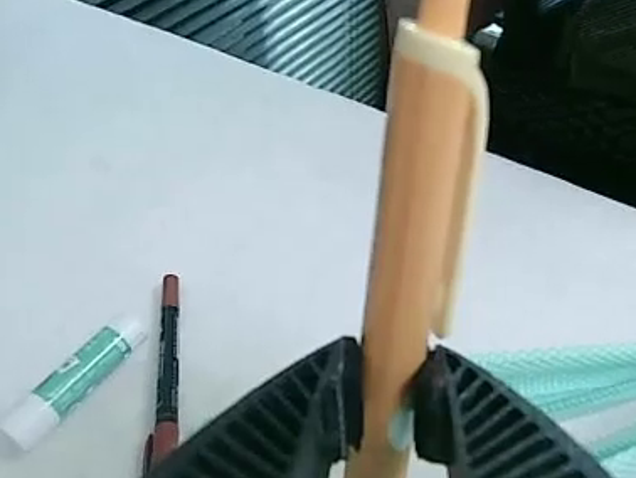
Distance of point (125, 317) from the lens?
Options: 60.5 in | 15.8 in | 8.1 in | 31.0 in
15.8 in
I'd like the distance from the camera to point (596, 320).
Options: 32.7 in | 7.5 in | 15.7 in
15.7 in
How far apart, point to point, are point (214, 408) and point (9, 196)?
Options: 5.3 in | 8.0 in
8.0 in
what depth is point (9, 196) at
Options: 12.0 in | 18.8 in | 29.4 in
18.8 in
